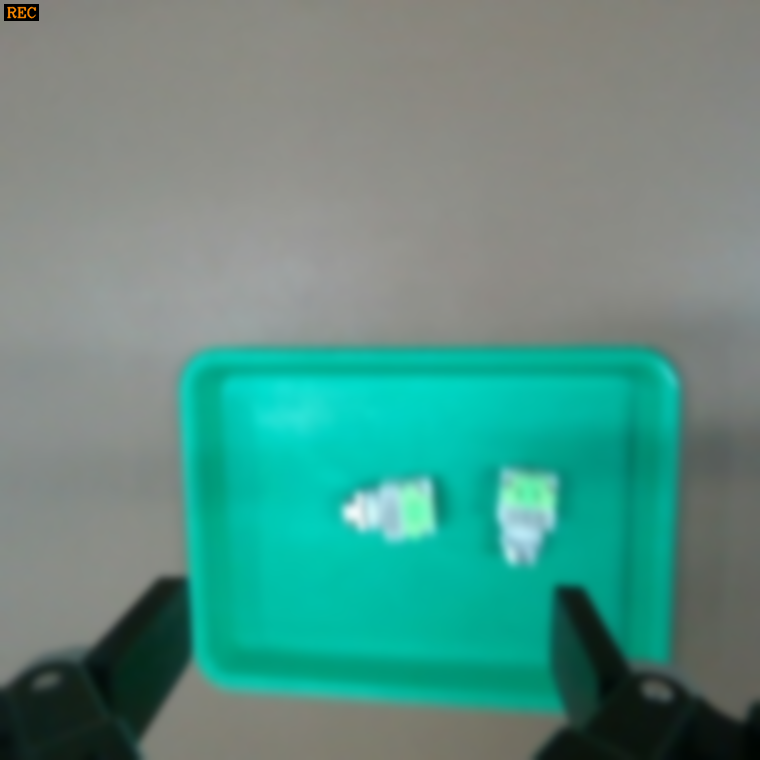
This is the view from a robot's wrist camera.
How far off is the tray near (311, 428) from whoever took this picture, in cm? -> about 44.9 centimetres
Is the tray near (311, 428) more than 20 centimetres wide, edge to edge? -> yes
